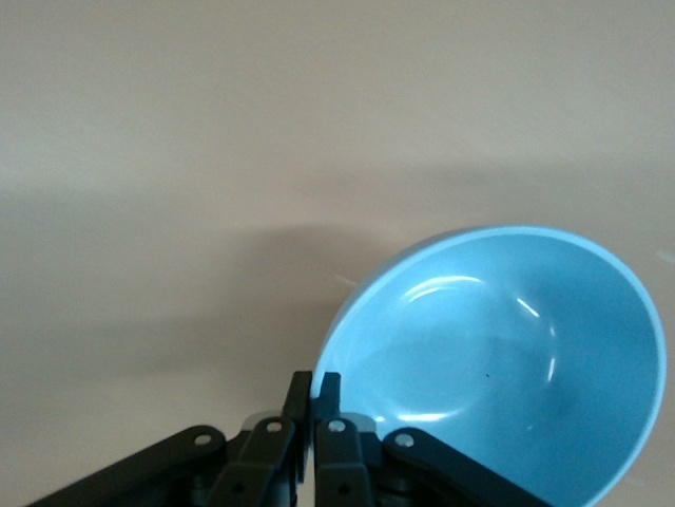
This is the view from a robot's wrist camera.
How far is it from the point at 321,26 over to the bowl near 505,349?

Roughly 19.9 centimetres

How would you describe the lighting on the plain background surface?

Dim and uneven, with soft shadows

Along the viewing direction, how far away is the point at 21,350?

Roughly 24.4 centimetres

Work out how far the bowl near 505,349 is from the camera's viewpoint.

Roughly 18.4 centimetres

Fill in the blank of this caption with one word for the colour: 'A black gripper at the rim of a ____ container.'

Blue

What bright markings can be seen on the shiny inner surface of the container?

White streaks of reflected light appear on its glossy inside.

